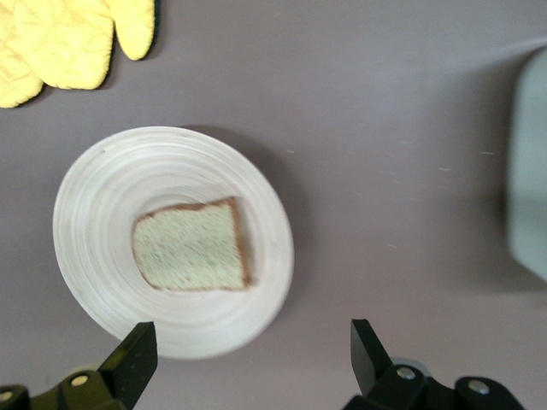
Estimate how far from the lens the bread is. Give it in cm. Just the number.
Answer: 40.5
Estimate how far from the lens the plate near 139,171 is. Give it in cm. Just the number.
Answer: 39.7
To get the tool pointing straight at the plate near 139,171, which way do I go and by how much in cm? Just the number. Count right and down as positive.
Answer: (-15.0, -7.4)
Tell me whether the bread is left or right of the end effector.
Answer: left
